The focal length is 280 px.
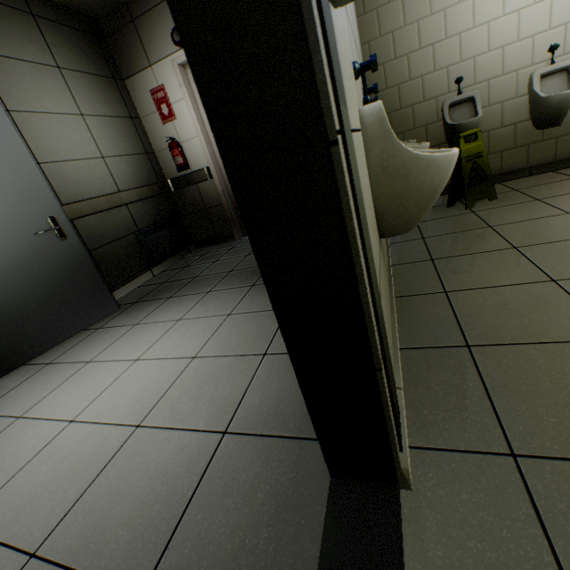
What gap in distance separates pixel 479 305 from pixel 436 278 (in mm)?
391

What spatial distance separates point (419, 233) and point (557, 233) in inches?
37.2

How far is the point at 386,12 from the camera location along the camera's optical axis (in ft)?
9.91

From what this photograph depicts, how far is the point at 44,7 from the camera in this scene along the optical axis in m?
3.20

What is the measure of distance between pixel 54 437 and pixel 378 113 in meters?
2.16

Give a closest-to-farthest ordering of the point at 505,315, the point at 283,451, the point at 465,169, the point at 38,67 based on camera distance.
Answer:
the point at 283,451 → the point at 505,315 → the point at 465,169 → the point at 38,67

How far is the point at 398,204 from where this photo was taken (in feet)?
3.99

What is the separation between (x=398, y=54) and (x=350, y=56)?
2.82 meters

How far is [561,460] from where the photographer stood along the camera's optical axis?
789 mm

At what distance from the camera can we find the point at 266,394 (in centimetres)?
134

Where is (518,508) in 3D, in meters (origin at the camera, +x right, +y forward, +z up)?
(0.59, 0.72, -0.57)

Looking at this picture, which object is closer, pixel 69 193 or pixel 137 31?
pixel 69 193

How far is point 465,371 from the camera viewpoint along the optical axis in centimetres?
114

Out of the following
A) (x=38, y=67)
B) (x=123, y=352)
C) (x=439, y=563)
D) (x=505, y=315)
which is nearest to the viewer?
(x=439, y=563)

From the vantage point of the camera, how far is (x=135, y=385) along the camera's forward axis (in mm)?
1716

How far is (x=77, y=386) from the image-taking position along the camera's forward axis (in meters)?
1.90

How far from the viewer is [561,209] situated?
7.36 feet

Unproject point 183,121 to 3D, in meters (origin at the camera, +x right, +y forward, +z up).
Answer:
(-1.48, 4.13, 2.37)

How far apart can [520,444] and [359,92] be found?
1.57 metres

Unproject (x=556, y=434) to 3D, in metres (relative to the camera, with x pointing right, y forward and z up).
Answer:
(0.81, 0.85, -0.44)

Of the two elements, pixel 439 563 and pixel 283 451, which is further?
pixel 283 451

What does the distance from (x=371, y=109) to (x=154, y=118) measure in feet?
14.0

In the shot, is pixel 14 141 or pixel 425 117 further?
pixel 425 117
